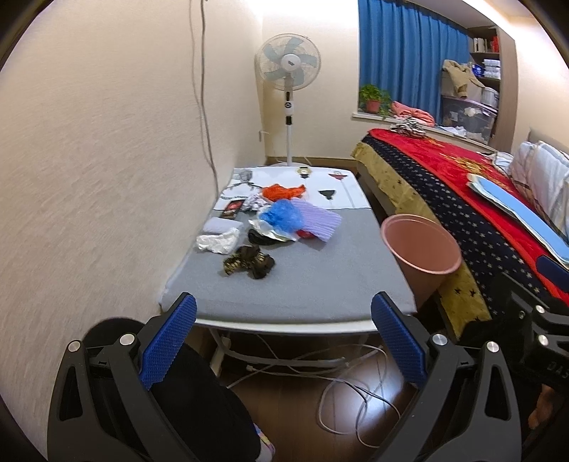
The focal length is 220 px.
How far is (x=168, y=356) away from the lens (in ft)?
0.244

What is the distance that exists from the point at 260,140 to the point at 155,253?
1.368m

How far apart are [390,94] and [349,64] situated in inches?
36.44

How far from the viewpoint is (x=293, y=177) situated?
80.7cm

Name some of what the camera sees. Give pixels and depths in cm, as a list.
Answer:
- table [320, 284]: 39.9 cm

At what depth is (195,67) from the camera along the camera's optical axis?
406 mm

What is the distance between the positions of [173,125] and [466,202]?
75.4 centimetres

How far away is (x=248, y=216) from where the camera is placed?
59.5 cm

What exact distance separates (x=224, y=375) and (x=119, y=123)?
24.97 inches

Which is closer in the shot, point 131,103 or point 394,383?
point 131,103

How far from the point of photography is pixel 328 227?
19.17 inches

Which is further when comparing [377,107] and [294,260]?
[377,107]

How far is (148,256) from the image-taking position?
0.325 m

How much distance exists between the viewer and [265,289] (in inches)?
15.35

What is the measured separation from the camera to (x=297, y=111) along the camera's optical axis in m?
1.604

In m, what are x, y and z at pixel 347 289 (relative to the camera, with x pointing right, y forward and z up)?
(0.115, 0.385, -0.106)

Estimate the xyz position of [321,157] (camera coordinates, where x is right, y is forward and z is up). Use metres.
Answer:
(0.321, 1.848, 0.663)

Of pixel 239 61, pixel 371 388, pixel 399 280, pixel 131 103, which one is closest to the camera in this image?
pixel 131 103
